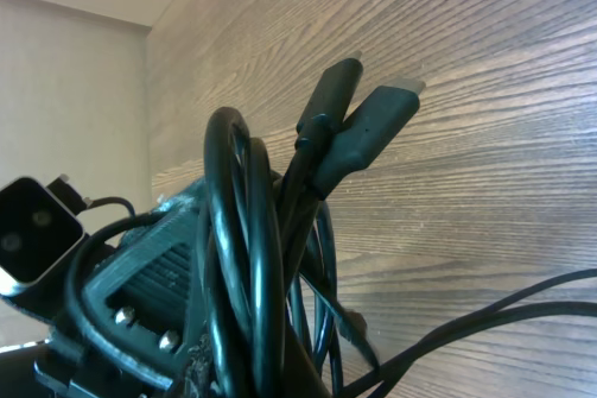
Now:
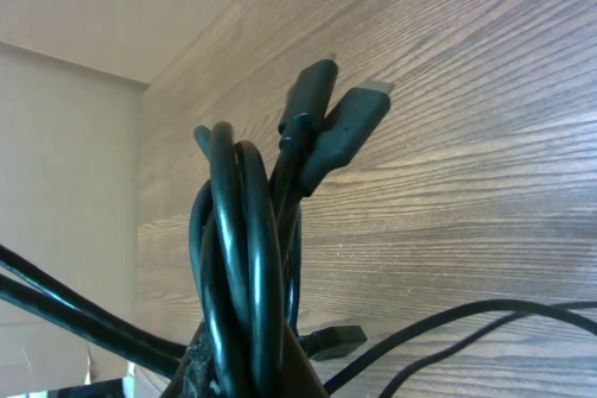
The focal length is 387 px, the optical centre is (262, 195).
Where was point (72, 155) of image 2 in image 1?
[79, 106]
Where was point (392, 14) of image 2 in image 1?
out of view
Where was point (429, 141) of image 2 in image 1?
[446, 59]
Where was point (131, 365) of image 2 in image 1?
hidden
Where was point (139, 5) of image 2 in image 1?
out of view
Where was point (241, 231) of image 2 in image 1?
on the gripper
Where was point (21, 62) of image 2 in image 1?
[17, 9]
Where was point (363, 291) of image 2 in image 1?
[374, 228]
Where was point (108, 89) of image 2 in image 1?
[110, 35]
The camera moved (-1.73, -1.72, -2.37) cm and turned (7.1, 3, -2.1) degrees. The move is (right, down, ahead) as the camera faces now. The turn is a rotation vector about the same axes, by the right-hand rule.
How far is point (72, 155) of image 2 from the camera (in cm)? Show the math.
In image 1: (79, 106)
Lens distortion: small
Corrected for the turn = (79, 106) rotated by (-7.1, -3, 2.1) degrees = (60, 147)
Shift in x = 60 - 72 = -12 px
Pixels from centre = 60 - 262 = -202 px
Depth = (focal length · move right - pixels from centre · move ahead) / shift = (387 · (-1.73) - (-202) · (-2.37)) / (-12) = (-669.51 - 478.74) / (-12) = -1148.25 / (-12) = 95.7 cm
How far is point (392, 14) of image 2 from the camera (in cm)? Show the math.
In image 1: out of view, so can't triangulate
Estimated depth ≈ 41.3 cm
